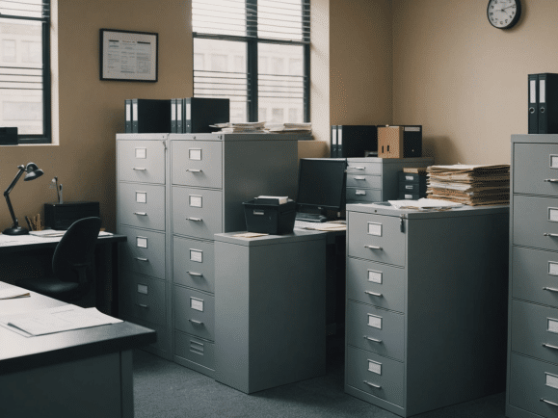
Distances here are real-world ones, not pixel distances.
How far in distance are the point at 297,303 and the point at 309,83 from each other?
2.59 m

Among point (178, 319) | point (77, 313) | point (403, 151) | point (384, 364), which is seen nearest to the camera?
point (77, 313)

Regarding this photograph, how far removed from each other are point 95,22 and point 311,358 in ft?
8.57

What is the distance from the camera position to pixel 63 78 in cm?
485

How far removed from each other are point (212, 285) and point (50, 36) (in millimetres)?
2064

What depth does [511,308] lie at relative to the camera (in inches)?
139

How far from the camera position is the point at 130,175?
4.80 m

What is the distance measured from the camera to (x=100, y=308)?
4.72 m

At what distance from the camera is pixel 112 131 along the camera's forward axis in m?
5.09

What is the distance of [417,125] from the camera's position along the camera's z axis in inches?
218

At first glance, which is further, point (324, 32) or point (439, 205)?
point (324, 32)

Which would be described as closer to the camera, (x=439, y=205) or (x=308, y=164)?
(x=439, y=205)

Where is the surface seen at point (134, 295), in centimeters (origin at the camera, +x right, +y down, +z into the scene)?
(-94, 56, 485)

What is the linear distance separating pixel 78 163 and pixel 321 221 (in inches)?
65.5

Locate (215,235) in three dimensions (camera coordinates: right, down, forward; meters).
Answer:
(-0.34, 0.14, 4.03)

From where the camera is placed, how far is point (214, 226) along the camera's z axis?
4185mm

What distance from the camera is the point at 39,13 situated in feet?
16.0

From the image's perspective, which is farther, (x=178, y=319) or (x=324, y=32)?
(x=324, y=32)

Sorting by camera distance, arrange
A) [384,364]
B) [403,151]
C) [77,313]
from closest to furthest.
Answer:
[77,313] → [384,364] → [403,151]

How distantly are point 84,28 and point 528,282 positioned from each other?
3.21 m

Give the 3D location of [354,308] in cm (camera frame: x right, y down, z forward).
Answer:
(38, 51, 384)

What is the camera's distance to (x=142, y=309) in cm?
479

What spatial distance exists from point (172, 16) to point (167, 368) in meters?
2.43
